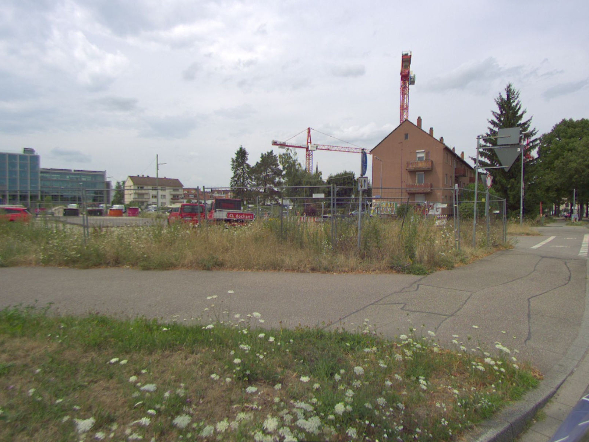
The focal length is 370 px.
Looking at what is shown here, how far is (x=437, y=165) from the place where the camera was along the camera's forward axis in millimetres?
45715

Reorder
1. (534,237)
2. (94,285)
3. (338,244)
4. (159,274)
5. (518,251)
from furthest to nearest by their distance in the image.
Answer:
(534,237)
(518,251)
(338,244)
(159,274)
(94,285)

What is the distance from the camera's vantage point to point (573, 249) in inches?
575

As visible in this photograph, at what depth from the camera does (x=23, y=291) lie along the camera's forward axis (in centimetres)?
645

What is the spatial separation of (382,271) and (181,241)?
4.68 meters

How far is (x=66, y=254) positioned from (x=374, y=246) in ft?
24.4

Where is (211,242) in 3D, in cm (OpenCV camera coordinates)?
(-212, 54, 944)

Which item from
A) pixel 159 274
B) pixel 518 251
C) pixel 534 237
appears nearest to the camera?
pixel 159 274

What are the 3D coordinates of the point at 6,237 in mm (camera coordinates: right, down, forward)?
(-7789, 421, 10028)

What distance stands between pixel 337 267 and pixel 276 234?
281 centimetres

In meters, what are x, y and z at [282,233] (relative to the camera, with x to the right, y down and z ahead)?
(-0.33, 0.34, 10.61)

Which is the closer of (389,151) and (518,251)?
(518,251)

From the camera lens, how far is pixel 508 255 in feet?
36.0

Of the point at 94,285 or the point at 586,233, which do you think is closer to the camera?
the point at 94,285

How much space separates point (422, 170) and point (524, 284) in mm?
41915

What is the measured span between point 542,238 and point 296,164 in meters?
53.7

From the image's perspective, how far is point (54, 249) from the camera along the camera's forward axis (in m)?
9.24

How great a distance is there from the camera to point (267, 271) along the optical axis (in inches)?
324

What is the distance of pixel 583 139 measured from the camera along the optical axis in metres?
55.8

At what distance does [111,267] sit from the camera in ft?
28.7

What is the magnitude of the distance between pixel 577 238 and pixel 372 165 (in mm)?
30669

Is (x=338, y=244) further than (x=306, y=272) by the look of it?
Yes

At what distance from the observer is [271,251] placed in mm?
8630
